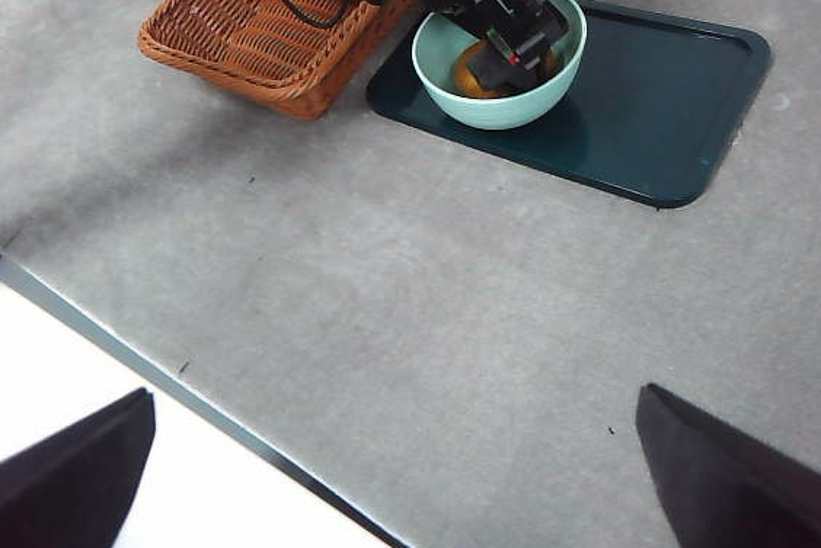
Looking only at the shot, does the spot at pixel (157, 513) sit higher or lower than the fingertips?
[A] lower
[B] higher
A
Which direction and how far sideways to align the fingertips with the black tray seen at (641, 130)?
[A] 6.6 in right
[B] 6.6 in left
A
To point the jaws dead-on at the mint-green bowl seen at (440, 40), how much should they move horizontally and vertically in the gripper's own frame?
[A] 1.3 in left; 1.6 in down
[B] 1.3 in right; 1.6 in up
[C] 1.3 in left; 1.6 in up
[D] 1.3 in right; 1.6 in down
B
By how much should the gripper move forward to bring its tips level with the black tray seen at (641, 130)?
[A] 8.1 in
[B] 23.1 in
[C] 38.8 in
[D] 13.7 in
D
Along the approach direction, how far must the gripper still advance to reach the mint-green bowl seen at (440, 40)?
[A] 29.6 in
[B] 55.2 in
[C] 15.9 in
C
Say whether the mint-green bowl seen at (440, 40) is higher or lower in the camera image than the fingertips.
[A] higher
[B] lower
A
